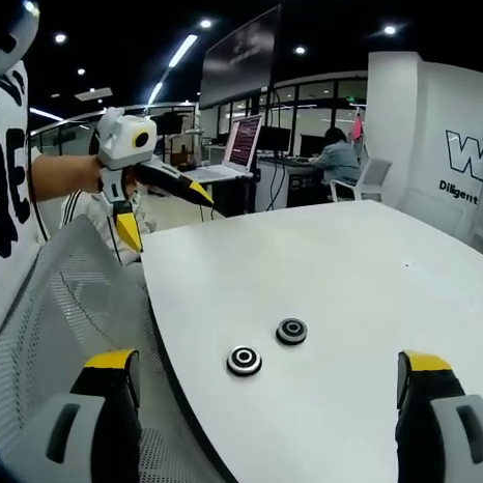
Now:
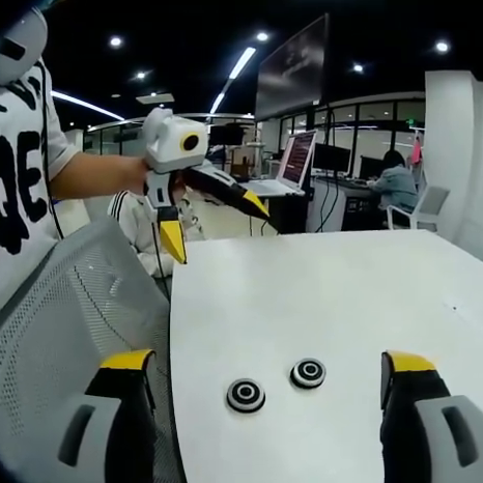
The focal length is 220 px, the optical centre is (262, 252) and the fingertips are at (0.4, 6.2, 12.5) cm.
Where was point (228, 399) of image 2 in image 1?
[228, 365]
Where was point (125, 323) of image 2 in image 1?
[107, 319]
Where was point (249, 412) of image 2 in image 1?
[249, 374]
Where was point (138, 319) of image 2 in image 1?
[118, 314]
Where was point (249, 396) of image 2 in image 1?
[247, 360]
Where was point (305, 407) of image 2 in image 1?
[295, 363]
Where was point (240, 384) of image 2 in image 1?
[238, 350]
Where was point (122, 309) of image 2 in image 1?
[104, 305]
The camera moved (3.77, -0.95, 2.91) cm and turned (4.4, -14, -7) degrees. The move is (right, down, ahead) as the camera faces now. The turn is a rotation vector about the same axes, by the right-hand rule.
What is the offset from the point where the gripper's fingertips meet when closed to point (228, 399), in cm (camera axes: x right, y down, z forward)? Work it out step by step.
Match in image 1: (228, 365)
Lens distortion: significant, but it mostly cancels in the depth
Without the rotation = (228, 365) rotated by (-4.4, 14, 7) degrees = (267, 383)
Parallax in x = 267 - 228 = 39 px
Pixels from centre = 267 - 262 = 5 px
Depth = (focal length · move right - pixels from centre · move ahead) / parallax = (220 · 3.77 - 5 · 2.91) / 39 = (829.4 - 14.55) / 39 = 814.85 / 39 = 20.9 cm
Right of the camera ≈ -3.9 cm
Down from the camera ≈ 16.8 cm
From the fingertips = (right, down, depth) - fingertips = (-3.9, 16.8, 20.9) - (0.4, 6.2, 12.5) = (-4.3, 10.6, 8.4) cm
Between the fingers? no
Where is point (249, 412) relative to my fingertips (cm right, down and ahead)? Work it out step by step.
Match in image 1: (249, 374)
Lens distortion: significant, but it mostly cancels in the depth
Without the rotation = (249, 374) rotated by (-4.4, 14, 7) degrees = (287, 399)
Parallax in x = 287 - 249 = 38 px
Pixels from centre = 287 - 262 = 25 px
Depth = (focal length · move right - pixels from centre · move ahead) / parallax = (220 · 3.77 - 25 · 2.91) / 38 = (829.4 - 72.75) / 38 = 756.65 / 38 = 19.9 cm
Right of the camera ≈ -1.4 cm
Down from the camera ≈ 17.9 cm
From the fingertips = (right, down, depth) - fingertips = (-1.4, 17.9, 19.9) - (0.4, 6.2, 12.5) = (-1.8, 11.7, 7.4) cm
Between the fingers? no
